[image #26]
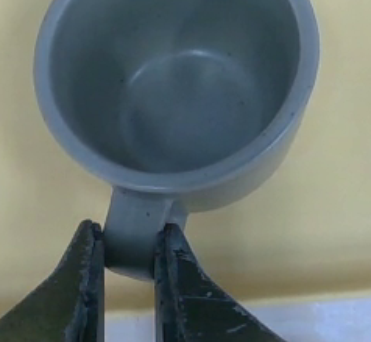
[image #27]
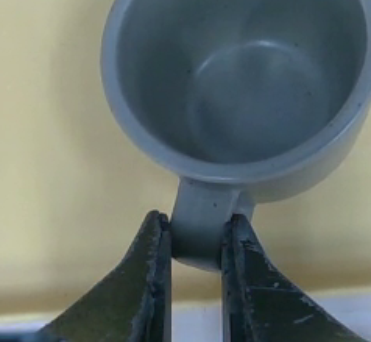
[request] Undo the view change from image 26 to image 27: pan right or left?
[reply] right
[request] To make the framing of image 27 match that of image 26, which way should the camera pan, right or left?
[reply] right
